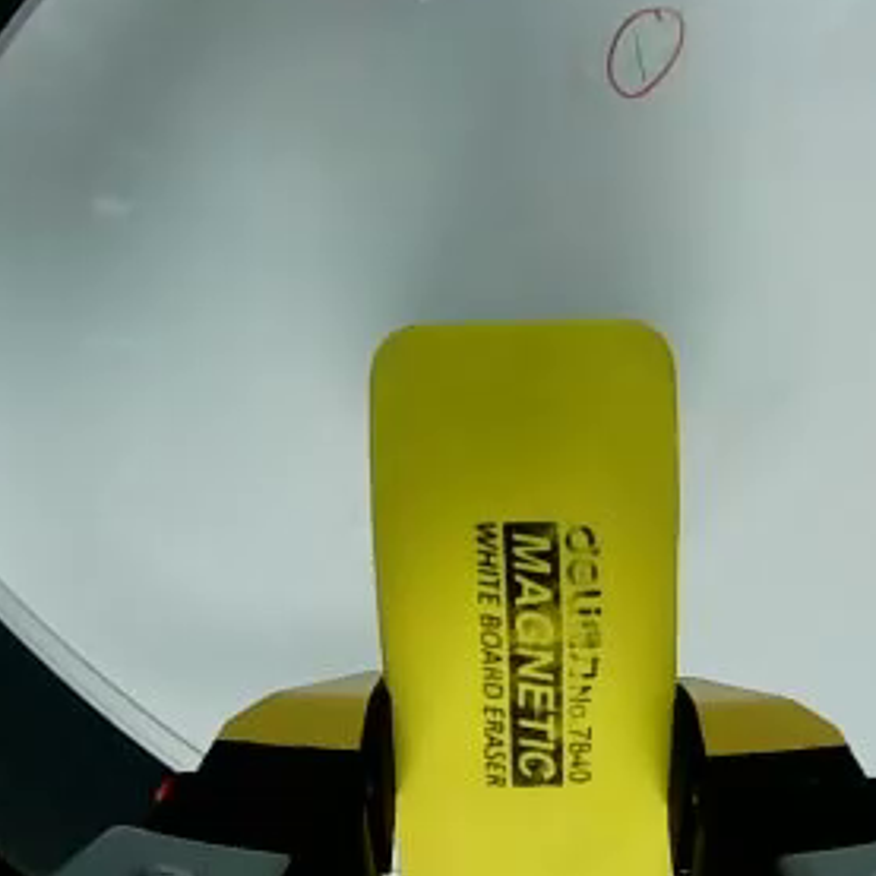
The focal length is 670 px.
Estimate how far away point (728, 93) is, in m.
0.240
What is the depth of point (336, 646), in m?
0.226
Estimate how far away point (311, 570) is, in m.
0.227
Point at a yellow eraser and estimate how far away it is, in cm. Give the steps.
Location: (520, 438)
Opposite edges: (381, 619), (675, 619)
Apparent span = 675 - 381 = 294 px
Physical span ≈ 4.3 cm
Depth = focal length * physical span / apparent span = 670 * 4.3 / 294 = 9.8 cm
